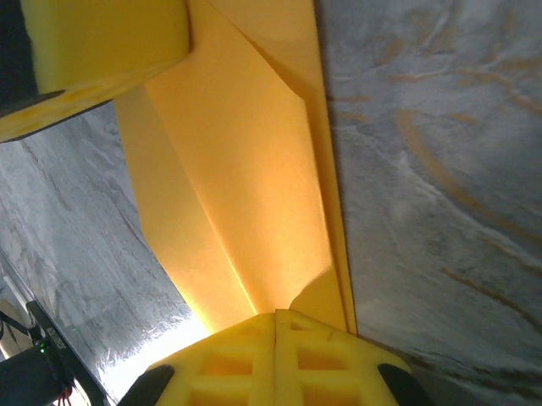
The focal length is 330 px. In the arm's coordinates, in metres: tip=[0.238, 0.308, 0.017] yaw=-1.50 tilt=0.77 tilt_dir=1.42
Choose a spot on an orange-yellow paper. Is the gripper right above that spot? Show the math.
Orange-yellow paper: pixel (224, 133)
Spot straight below the gripper: (282, 323)
Error right in the picture ≈ -0.015 m
Error up in the picture ≈ 0.053 m
Picture right, in the arm's axes = (cos(yaw), sin(yaw)) = (cos(-1.50), sin(-1.50)) = (0.071, -0.997)
Picture up, in the arm's axes = (-sin(yaw), cos(yaw)) = (0.997, 0.071)
Move = error right × picture right + error up × picture up = -0.015 × (0.071, -0.997) + 0.053 × (0.997, 0.071) = (0.052, 0.019) m
New position = tip + move = (0.238, 0.308) + (0.052, 0.019) = (0.290, 0.327) m
Distance to move = √(0.052² + 0.019²) = 0.055 m
Lined up (within 0.02 m)? 0.055 ≥ 0.02, so no
